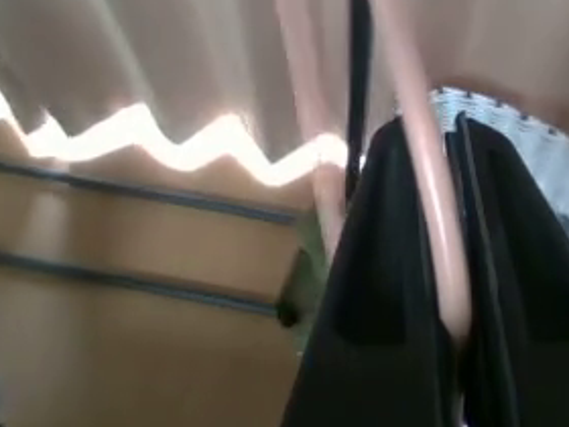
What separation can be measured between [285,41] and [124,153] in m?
0.393

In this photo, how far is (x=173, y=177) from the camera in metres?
1.159

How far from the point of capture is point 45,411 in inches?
41.20

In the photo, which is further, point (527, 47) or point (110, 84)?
point (110, 84)

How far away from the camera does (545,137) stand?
71.6 centimetres

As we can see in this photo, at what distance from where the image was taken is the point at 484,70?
91.2 centimetres

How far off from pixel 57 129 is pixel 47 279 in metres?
0.261

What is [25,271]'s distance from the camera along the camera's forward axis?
112.5cm

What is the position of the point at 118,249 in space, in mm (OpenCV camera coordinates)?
(-258, 55, 1126)

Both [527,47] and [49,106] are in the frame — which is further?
[49,106]

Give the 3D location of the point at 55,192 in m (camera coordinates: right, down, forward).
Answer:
(-0.369, -0.038, 1.168)

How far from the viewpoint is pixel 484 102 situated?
29.47 inches

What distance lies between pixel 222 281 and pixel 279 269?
0.299 ft

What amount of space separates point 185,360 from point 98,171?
35.5 cm

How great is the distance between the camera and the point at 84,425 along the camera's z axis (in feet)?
3.403

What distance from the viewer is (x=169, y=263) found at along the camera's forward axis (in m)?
1.111

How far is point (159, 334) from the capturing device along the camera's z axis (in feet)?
3.522

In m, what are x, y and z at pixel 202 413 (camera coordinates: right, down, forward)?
(-0.114, 0.293, 1.029)

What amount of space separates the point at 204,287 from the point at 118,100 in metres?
0.354

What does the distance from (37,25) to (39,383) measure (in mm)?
519
